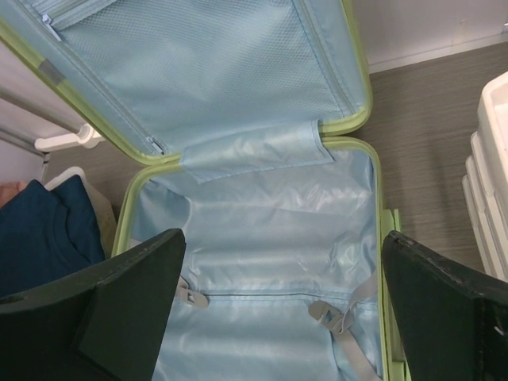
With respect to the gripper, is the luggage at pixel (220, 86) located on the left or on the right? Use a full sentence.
To center on the luggage at pixel (220, 86), the arm must translate left.
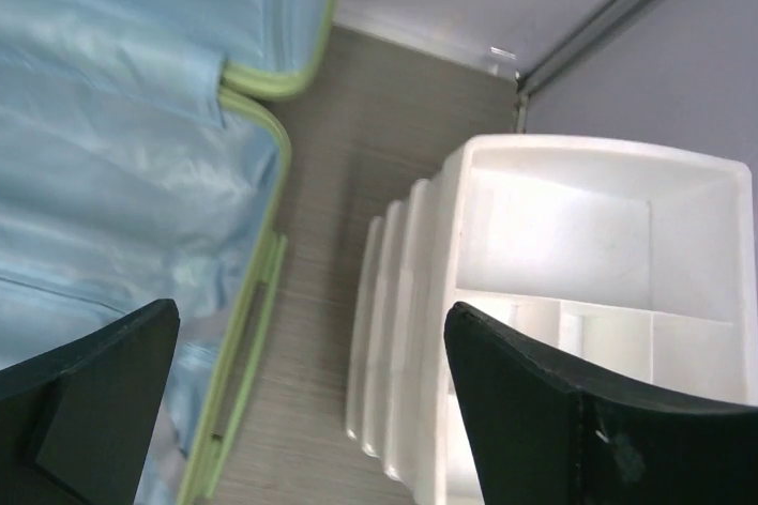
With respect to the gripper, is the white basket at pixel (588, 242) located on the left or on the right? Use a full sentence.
To center on the white basket at pixel (588, 242), the arm must translate right.
